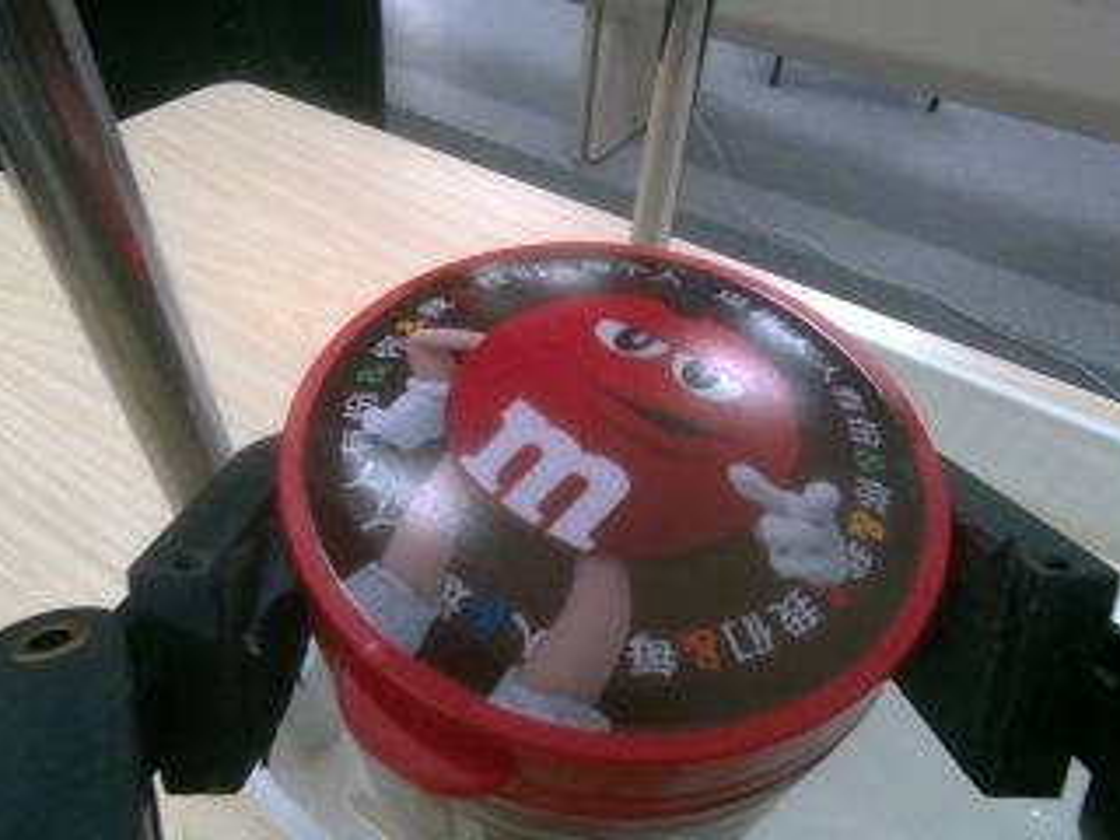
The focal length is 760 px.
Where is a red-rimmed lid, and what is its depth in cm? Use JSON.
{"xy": [614, 495], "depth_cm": 7.2}
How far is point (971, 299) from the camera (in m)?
1.510
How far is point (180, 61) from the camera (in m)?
0.726
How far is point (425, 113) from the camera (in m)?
1.809
